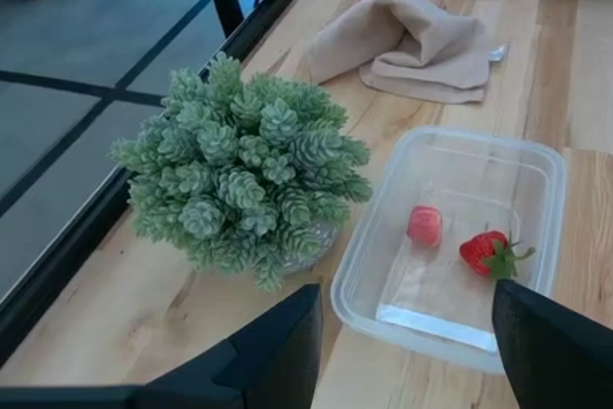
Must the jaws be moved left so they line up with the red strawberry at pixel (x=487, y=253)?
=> no
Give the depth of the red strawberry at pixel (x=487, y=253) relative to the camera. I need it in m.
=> 0.296
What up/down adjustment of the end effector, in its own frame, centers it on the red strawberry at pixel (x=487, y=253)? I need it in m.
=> down 0.064
